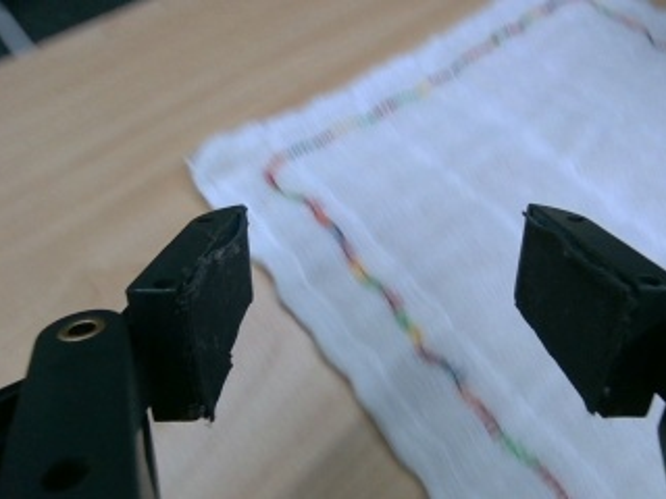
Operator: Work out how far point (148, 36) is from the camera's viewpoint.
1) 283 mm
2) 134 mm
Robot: 1
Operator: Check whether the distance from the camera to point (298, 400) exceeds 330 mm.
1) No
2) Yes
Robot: 1
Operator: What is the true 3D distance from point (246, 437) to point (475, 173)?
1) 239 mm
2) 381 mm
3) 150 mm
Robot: 3
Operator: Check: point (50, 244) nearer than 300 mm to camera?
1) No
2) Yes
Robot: 2
